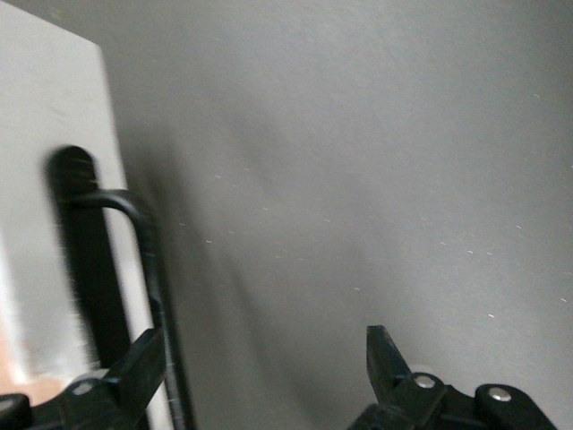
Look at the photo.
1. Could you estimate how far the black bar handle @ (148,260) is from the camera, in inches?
6.1
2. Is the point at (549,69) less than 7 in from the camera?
no
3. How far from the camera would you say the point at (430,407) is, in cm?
9.4
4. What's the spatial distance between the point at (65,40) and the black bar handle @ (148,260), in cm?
10.8
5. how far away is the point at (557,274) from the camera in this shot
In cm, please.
28.3
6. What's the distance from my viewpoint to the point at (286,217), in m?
0.303
